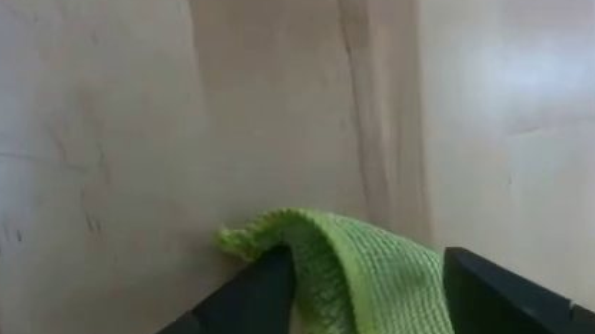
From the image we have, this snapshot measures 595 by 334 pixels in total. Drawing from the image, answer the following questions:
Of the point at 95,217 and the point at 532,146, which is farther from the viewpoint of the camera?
the point at 532,146

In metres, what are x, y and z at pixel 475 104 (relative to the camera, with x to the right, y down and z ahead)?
(0.053, -0.018, 0.135)

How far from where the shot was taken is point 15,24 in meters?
0.094

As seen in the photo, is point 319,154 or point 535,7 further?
point 535,7

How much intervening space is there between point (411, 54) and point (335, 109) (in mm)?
28

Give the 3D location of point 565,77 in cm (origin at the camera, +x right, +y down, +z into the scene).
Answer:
(8.9, -3.0, 14.9)

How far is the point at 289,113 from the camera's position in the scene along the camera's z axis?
0.376ft

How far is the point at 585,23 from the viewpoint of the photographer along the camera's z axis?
15.1 cm

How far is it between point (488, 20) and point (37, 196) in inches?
4.92

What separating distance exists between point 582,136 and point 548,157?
18 mm

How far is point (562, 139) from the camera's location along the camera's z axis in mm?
150

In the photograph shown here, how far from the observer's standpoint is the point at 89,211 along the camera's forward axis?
10.0 cm

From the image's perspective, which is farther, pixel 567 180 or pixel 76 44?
pixel 567 180

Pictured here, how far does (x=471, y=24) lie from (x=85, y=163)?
0.108m

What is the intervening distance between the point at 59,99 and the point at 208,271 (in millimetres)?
48

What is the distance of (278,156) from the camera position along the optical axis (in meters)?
0.114

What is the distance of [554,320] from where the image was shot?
2.62 inches

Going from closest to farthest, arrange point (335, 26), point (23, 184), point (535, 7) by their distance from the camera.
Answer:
1. point (23, 184)
2. point (335, 26)
3. point (535, 7)

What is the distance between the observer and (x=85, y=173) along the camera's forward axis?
99mm

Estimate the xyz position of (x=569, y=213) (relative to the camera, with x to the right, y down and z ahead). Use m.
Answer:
(0.095, 0.016, 0.153)

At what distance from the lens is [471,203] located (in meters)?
0.137

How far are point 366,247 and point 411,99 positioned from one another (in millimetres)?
46

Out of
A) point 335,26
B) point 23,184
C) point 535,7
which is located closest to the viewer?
point 23,184
